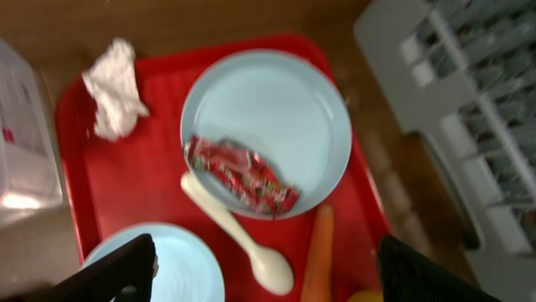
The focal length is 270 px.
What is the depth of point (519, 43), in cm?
36.2
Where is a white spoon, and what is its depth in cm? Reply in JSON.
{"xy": [243, 239], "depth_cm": 27.5}
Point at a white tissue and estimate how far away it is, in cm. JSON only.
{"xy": [115, 88], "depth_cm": 27.5}
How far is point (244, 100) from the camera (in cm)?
31.3
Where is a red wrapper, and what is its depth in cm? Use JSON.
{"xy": [241, 174], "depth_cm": 28.6}
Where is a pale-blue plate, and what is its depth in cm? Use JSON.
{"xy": [275, 109], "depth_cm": 31.7}
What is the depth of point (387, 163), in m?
0.33
